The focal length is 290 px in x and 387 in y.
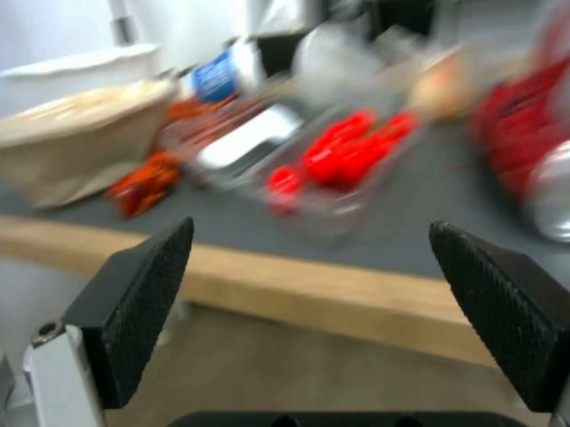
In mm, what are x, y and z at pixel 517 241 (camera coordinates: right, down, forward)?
(149, 13, 186)

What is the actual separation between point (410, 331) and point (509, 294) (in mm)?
86

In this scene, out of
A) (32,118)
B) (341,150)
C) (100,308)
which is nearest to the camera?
(100,308)

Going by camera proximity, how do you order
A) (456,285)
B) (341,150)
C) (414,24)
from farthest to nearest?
(414,24), (341,150), (456,285)

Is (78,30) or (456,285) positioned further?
(78,30)

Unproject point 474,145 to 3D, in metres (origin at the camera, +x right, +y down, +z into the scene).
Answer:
(0.193, -0.054, 0.297)

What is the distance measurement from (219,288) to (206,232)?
0.049 meters

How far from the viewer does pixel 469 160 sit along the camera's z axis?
274 mm

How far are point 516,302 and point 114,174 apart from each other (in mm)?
340

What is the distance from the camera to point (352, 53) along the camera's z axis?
15.63 inches

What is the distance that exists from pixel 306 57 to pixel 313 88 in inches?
1.40

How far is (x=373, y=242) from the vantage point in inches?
7.94

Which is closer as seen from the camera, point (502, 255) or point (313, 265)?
point (502, 255)

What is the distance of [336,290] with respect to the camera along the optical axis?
174mm

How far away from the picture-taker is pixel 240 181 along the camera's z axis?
23.7 centimetres

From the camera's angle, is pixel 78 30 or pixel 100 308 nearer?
pixel 100 308

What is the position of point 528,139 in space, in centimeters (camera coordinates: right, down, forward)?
(16.2, -3.8, 19.3)

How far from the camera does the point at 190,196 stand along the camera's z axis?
0.282 metres

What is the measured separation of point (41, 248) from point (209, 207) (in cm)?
15.2

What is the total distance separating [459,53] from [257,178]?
279mm

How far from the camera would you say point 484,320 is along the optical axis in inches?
3.53

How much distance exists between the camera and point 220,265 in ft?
0.668

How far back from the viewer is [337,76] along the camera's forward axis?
16.04 inches
